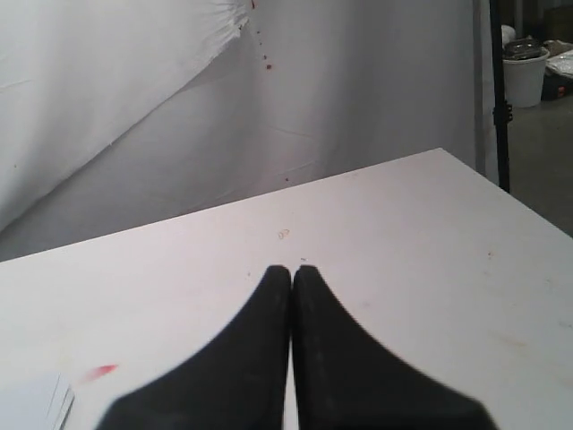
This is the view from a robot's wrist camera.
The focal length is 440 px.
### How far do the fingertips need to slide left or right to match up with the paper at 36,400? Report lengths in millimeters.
Probably 221 millimeters to the left.

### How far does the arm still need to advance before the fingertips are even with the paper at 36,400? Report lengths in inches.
That'd be 8.2 inches.

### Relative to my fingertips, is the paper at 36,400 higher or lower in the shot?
The paper at 36,400 is lower in the shot.

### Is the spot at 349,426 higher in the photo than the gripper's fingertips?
No.

